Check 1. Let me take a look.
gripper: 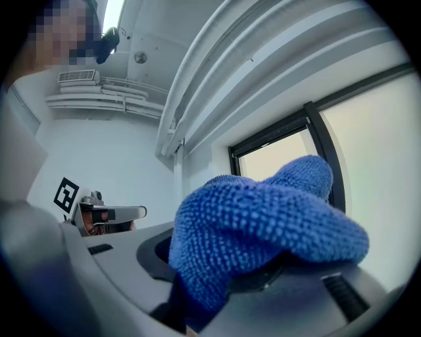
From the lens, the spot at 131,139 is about 1526 mm away.
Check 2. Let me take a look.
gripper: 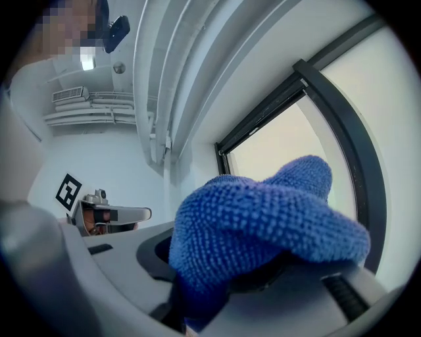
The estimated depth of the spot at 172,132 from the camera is 1393 mm.
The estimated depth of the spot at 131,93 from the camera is 1264 mm.
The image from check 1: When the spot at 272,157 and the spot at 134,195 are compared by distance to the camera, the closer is the spot at 272,157.
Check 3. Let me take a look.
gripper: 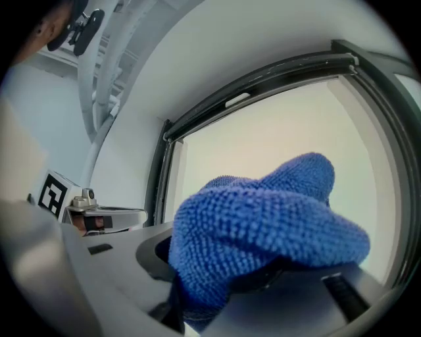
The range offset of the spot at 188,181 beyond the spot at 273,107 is 167 mm.
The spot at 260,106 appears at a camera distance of 290 mm.
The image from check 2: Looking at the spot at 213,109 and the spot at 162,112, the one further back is the spot at 162,112.
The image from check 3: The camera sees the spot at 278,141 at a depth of 251 mm.
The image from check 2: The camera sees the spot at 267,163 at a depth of 613 mm.
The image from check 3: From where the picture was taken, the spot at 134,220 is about 128 mm away.
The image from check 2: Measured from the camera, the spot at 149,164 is 1656 mm away.
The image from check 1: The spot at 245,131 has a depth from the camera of 916 mm.
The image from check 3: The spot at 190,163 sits 445 mm from the camera.
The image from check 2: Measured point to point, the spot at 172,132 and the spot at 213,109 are 1000 mm apart.
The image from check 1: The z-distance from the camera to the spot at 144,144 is 1653 mm.
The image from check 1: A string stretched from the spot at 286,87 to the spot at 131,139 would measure 2246 mm.
